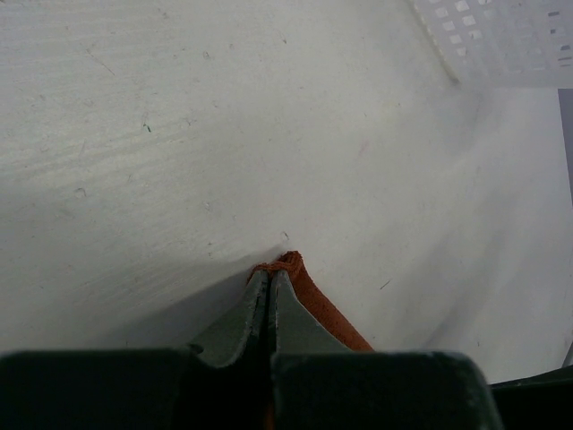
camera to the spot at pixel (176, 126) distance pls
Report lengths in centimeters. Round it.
I'd say 13 cm.
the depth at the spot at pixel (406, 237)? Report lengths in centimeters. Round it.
About 23 cm from the camera.
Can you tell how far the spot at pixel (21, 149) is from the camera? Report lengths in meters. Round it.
0.10 m or so.
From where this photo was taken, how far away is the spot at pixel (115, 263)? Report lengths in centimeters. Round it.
About 12 cm from the camera.
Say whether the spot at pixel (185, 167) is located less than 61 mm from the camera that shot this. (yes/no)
No.
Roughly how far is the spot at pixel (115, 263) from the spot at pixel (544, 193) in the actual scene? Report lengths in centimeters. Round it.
I'd say 45 cm.
